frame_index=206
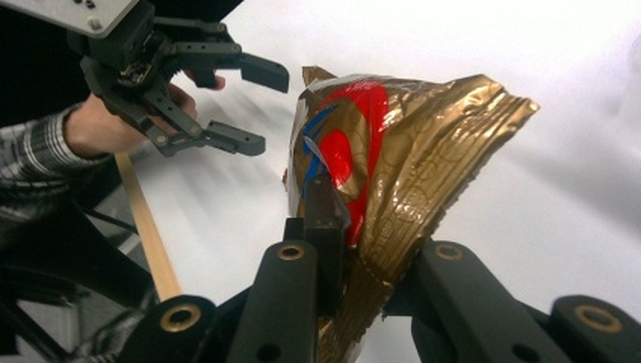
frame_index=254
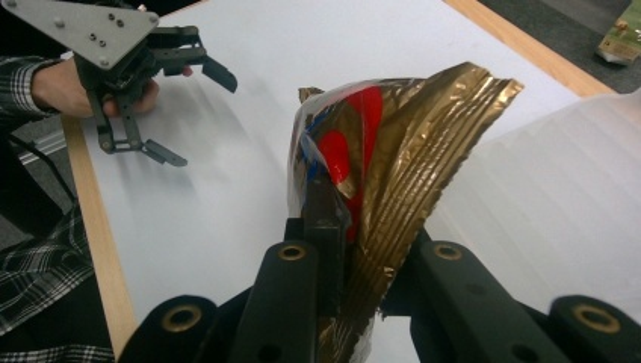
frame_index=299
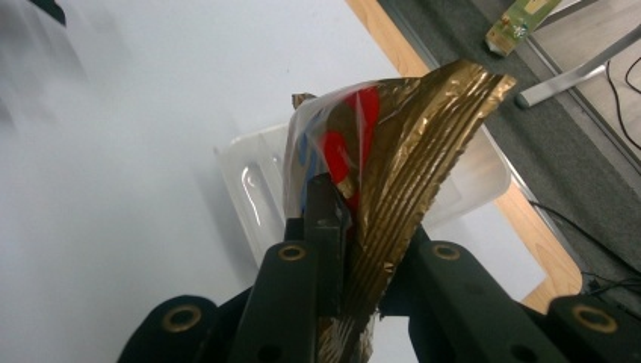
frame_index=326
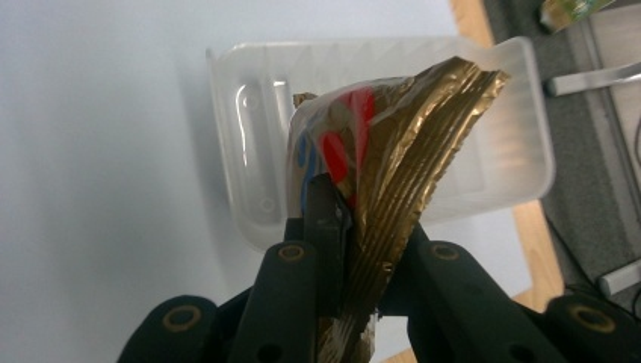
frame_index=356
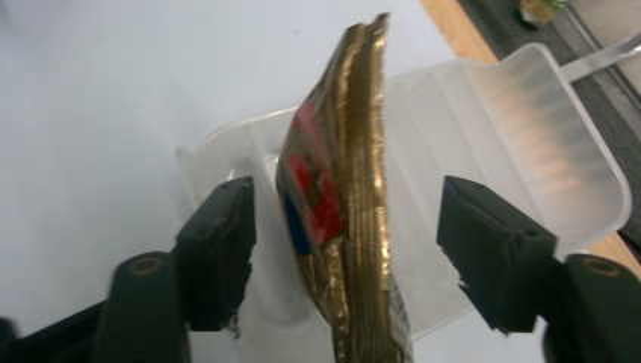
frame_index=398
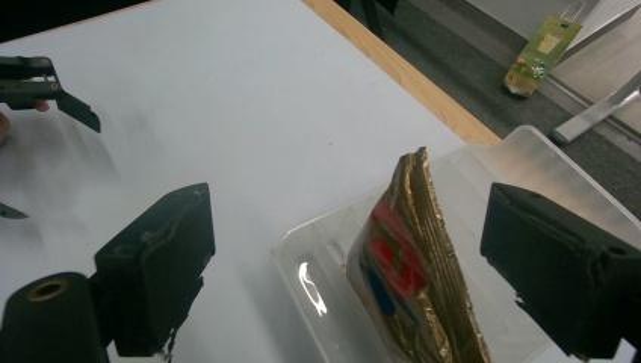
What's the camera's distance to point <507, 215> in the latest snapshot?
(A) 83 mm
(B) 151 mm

A

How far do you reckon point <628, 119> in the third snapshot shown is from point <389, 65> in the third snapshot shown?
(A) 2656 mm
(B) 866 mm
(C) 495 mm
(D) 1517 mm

D

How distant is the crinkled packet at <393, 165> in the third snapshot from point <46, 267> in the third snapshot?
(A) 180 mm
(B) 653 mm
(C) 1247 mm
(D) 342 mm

D

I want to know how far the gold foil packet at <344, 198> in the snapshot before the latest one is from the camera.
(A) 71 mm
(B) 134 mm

A

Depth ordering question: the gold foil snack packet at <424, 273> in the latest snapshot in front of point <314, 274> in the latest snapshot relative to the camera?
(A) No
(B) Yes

B

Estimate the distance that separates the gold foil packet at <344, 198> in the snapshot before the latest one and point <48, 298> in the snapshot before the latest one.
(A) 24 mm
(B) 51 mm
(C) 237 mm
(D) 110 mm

C

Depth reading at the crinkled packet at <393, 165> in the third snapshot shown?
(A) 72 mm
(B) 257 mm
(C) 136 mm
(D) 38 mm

A

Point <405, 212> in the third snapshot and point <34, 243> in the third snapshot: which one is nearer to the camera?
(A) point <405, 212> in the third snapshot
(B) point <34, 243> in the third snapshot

A

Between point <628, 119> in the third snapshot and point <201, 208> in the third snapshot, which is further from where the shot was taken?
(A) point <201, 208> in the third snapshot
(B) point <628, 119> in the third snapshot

B

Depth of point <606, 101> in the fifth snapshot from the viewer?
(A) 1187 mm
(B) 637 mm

A

